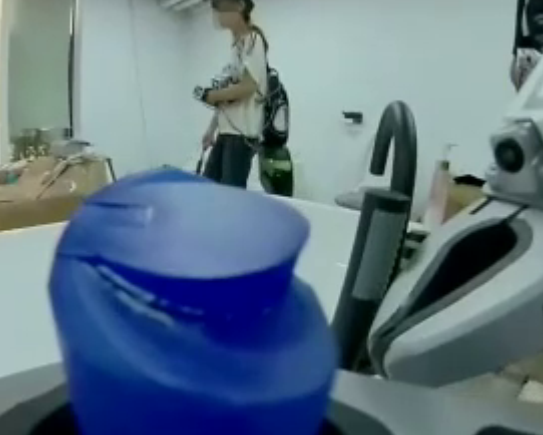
Work out how far point (105, 5) is from the camera's viewpoint. [meters] Roughly is fine. Tell me briefly.
Close to 2.7m.

I want to know how far point (379, 69) is from the camera. [meters] Roughly is fine. Tell me briefly.
Close to 2.7m.

Estimate how far from the lens point (349, 27) is. [meters] Roughly is fine. Tell me briefly.
Looks like 2.8m.

What's the distance to point (365, 57) from the camera position, in meters? Roughly is fine. Tell me briefly.
Approximately 2.8m.

What distance is point (431, 77) from the camera at, in meters? Roughly is fine. Tell me briefly.
2.5m, roughly.

How far do you reckon point (349, 27) is from point (105, 5), in meters? Roughly is fine. Tell me briefly.
Estimated: 2.7m.

Would you say point (47, 51) lies more than 4m from where the camera is? True or false?
false

How far away from the viewer does point (451, 139) sit, in meters? Roughly is fine. Answer in a sentence.
Point (451, 139) sits about 2.5m away.

